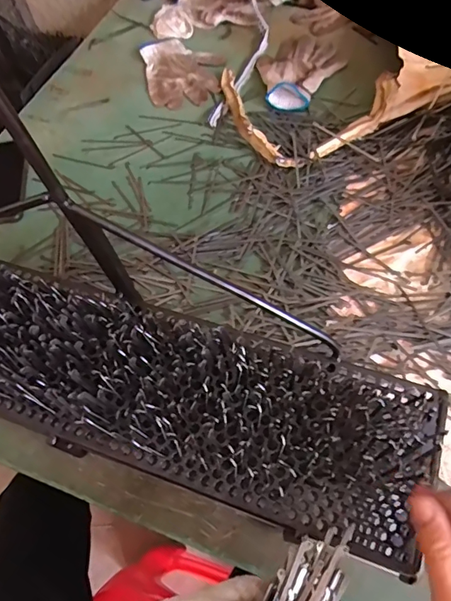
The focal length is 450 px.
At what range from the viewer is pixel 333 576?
297 mm

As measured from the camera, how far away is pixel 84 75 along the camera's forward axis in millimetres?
816

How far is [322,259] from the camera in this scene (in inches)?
22.33

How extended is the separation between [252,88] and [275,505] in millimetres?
655

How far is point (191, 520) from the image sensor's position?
1.397ft

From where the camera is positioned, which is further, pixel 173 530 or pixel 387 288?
pixel 387 288

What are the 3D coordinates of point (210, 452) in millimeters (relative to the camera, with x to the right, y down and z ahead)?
(-12, 124, 371)

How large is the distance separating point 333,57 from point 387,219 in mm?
363

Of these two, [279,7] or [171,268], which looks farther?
[279,7]

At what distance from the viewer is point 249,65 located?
2.587 feet

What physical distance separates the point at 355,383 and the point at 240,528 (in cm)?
17.4

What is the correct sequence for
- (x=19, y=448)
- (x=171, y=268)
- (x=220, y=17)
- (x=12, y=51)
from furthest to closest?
(x=12, y=51) > (x=220, y=17) > (x=171, y=268) > (x=19, y=448)

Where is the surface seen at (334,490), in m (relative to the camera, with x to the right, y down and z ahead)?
(0.084, 0.147, 0.351)

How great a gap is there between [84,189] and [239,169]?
0.764 ft

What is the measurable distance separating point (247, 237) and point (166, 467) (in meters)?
0.33

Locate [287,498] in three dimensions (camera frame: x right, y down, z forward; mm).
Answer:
(48, 154, 352)

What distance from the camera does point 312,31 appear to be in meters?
0.84

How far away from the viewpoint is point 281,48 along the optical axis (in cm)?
80.6

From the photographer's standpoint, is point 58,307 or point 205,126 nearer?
point 58,307

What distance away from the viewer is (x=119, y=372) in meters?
0.37

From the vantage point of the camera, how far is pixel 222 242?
0.60m

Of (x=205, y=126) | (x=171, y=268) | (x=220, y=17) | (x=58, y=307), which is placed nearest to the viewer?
(x=58, y=307)
